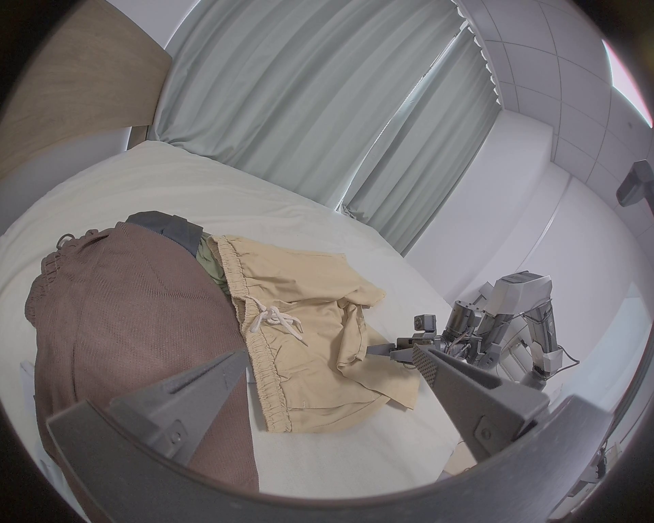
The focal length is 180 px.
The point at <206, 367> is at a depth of 5.9 cm.
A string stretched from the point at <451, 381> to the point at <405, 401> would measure 31.0 cm.
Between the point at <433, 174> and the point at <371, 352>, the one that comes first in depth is the point at <371, 352>.
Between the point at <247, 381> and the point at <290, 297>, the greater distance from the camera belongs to the point at <290, 297>.
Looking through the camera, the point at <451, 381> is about 5.7 cm away.
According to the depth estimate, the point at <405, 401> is 26.0 cm from the camera.
